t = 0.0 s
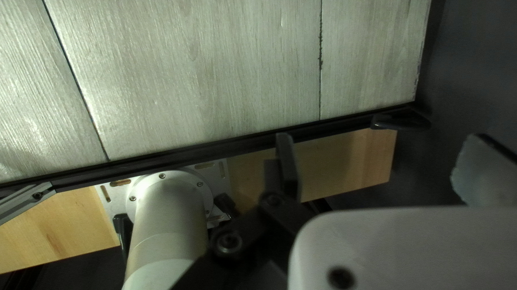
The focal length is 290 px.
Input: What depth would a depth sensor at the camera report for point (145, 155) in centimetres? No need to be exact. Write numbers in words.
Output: Forty centimetres
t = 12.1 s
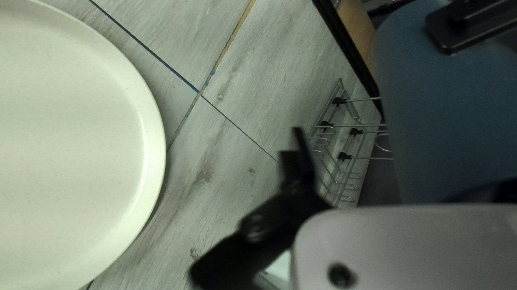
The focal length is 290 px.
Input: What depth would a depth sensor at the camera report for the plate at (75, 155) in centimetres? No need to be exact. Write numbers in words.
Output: Twenty-seven centimetres
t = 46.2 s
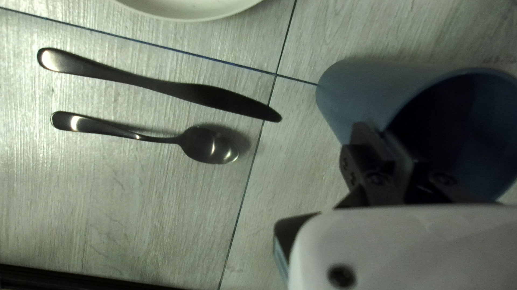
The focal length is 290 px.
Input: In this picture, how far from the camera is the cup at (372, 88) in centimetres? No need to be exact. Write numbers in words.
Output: Seventeen centimetres
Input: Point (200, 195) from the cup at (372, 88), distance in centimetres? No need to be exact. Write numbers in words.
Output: Twenty-three centimetres
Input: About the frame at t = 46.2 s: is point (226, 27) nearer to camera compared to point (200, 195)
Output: Yes
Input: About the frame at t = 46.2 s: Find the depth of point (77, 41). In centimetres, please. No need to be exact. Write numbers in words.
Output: Twenty-seven centimetres
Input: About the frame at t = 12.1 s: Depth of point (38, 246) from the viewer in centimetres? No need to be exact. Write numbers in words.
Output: Twenty-five centimetres
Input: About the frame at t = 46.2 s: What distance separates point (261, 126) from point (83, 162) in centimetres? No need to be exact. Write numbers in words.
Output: Twenty centimetres
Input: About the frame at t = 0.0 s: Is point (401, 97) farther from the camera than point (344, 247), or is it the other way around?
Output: Point (401, 97)
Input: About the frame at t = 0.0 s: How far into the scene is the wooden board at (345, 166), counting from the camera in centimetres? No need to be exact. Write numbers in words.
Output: Forty-nine centimetres
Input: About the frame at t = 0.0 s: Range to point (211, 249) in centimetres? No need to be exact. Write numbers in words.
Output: Ten centimetres
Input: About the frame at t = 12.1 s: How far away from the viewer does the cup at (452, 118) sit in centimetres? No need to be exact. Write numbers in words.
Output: Thirteen centimetres
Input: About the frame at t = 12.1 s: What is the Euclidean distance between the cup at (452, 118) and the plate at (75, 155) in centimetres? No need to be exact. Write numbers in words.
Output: Twenty-nine centimetres
